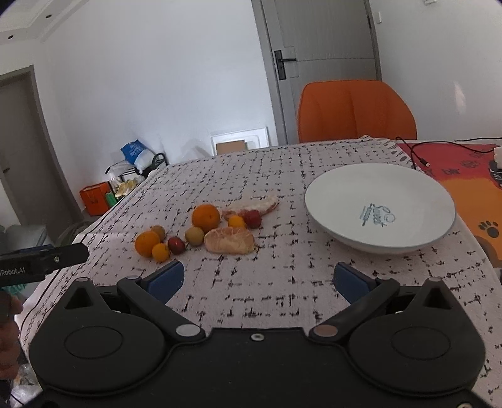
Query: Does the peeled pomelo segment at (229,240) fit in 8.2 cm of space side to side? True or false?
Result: true
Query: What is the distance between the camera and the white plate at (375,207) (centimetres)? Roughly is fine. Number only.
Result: 30
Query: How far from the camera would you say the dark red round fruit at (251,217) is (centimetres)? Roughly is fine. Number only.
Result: 32
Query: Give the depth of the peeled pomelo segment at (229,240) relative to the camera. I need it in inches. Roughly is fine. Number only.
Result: 11
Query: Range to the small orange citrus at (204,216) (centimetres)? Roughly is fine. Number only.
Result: 33
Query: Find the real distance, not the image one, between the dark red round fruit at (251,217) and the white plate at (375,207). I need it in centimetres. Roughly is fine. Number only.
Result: 17
